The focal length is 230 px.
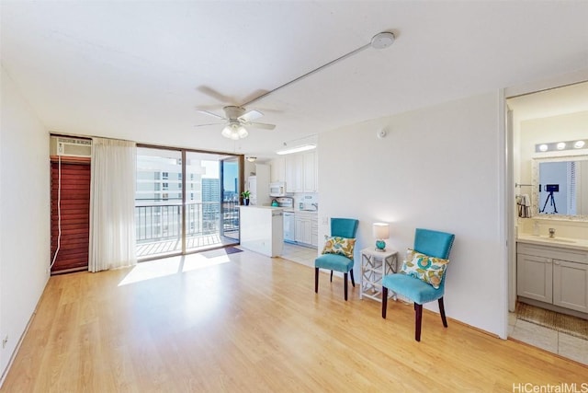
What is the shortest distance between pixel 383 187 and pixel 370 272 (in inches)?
48.6

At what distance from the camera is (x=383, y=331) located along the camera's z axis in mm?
2436

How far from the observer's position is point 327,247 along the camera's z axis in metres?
3.52

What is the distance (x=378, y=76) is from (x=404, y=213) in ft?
5.76

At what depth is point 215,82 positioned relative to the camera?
2.15 metres

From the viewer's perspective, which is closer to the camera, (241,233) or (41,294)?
(41,294)

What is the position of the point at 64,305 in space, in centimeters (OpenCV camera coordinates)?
(-293, 138, 300)

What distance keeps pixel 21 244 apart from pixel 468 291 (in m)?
4.73

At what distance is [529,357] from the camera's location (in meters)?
2.04

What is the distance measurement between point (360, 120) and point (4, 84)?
12.0 ft

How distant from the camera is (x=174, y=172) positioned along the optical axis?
5.30 meters

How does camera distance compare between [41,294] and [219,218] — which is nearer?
[41,294]

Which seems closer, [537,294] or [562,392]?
[562,392]

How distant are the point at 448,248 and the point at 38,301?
502 centimetres

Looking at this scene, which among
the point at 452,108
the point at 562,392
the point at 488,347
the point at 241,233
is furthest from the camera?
the point at 241,233

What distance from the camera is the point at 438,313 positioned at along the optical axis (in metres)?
2.79

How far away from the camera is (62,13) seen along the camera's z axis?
4.31 ft

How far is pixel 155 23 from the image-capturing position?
4.57ft

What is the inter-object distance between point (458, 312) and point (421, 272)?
2.20 feet

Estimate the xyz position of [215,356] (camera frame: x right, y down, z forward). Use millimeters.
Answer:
(-693, 1411, 2072)

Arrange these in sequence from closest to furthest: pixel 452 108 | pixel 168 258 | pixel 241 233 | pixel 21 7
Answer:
pixel 21 7 → pixel 452 108 → pixel 168 258 → pixel 241 233

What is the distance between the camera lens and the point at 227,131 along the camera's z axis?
2689 mm

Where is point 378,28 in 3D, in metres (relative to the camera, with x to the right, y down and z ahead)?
(0.52, -1.04, 1.45)
